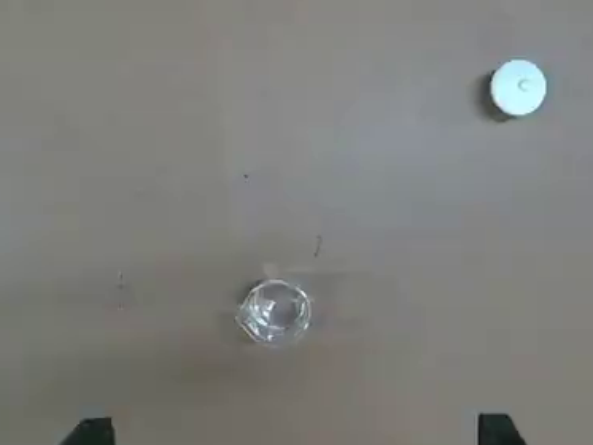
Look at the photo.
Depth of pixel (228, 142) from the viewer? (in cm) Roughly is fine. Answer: 60 centimetres.
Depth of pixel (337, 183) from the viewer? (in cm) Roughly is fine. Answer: 60 centimetres.
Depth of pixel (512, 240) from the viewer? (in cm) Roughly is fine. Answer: 59 centimetres.
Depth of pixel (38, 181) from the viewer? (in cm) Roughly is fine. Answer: 61 centimetres.
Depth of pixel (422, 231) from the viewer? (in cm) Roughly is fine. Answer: 60 centimetres.
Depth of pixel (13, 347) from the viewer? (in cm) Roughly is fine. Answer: 62 centimetres.
